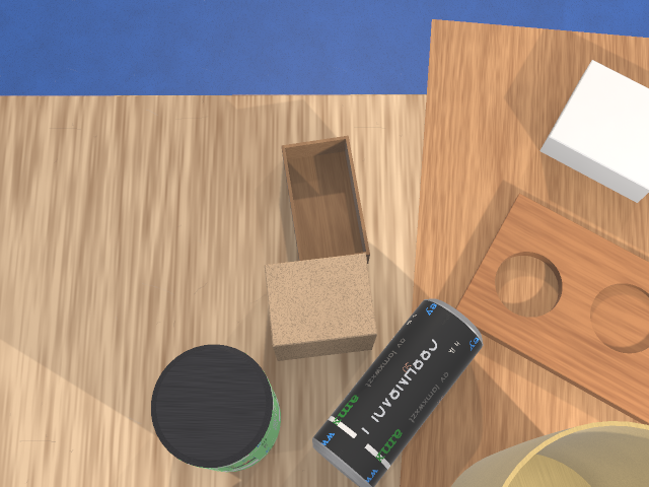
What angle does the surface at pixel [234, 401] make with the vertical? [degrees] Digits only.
90
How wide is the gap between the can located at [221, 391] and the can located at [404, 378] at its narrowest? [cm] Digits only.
2.5
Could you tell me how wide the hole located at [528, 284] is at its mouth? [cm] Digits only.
5.0
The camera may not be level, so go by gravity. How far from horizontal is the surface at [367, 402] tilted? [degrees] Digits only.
27
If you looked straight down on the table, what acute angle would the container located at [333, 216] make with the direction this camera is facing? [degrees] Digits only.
9
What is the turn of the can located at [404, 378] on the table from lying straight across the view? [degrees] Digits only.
51
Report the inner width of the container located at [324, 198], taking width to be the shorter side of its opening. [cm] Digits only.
4.7
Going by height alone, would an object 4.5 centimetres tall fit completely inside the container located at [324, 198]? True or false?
False.
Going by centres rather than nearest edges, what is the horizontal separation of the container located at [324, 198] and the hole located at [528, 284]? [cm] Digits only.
16.4
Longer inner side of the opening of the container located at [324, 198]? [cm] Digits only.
9.0
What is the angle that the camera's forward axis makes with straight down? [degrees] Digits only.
16
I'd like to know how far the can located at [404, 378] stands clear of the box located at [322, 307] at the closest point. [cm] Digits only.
0.8
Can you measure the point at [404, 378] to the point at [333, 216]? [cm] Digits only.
14.8
